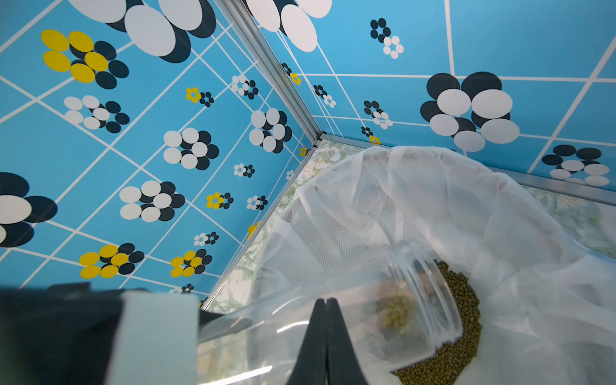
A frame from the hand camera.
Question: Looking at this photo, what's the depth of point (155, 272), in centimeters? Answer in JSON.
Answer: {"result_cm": 52.9}

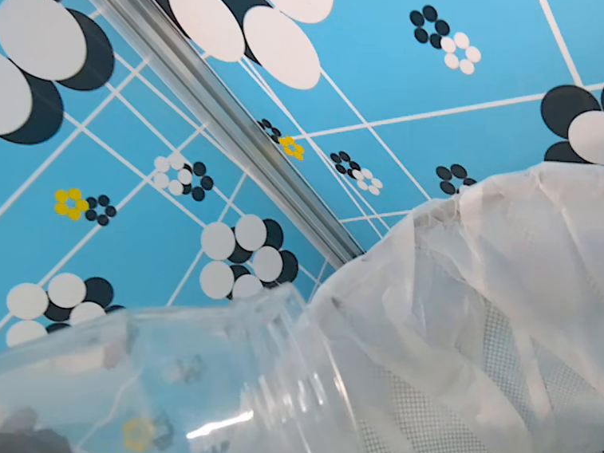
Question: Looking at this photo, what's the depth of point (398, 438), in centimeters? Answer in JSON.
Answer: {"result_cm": 32.4}

